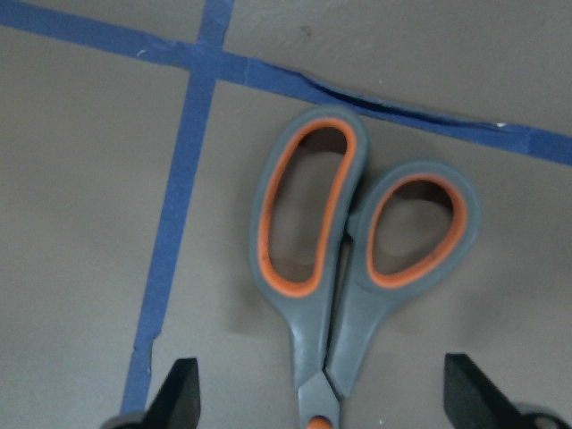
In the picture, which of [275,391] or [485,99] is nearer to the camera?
[485,99]

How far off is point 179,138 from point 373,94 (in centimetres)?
7.3

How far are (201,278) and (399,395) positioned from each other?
90 millimetres

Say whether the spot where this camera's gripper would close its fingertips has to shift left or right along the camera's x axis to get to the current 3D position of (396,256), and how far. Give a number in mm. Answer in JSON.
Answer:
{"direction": "right", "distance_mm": 28}

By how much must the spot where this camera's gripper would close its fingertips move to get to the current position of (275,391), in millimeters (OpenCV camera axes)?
(-17, 13, 6)

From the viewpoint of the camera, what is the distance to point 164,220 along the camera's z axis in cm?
16.0

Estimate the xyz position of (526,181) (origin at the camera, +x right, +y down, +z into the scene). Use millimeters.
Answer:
(86, -12, 149)

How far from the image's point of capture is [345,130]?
14.1cm

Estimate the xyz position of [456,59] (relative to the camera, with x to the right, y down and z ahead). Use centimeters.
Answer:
(5.9, -5.5, 14.5)

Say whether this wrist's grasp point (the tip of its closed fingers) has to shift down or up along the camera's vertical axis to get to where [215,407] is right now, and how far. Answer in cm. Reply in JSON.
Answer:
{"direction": "down", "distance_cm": 2.0}

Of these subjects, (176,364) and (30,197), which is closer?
(176,364)

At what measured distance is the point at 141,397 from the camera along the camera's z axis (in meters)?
0.171

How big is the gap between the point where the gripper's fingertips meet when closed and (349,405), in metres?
0.021

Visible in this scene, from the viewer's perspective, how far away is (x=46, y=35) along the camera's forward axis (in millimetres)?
154

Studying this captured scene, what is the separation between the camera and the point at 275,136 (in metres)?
0.153

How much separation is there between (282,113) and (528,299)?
11.4 cm

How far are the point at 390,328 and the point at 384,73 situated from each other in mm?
95

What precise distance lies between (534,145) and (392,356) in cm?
9.3

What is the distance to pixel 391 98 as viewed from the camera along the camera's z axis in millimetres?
148

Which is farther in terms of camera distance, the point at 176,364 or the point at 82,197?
the point at 82,197

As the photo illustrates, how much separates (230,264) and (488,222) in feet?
0.319

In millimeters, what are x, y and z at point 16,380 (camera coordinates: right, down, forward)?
(-114, 69, 174)

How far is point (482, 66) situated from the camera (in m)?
0.145

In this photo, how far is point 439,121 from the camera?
148mm

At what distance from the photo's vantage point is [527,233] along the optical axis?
0.151m
